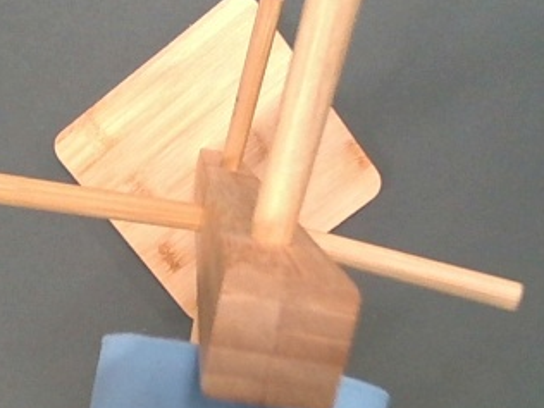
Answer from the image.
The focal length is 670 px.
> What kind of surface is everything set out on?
A plain dark grey surface.
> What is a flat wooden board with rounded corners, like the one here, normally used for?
A board like that is often used for cutting or serving food.
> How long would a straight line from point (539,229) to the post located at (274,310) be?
roughly 41.3 centimeters
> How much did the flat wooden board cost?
I can't tell the board's price from a photo.
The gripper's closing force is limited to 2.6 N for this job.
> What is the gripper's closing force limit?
2.6 N
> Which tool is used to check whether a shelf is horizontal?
A spirit level.
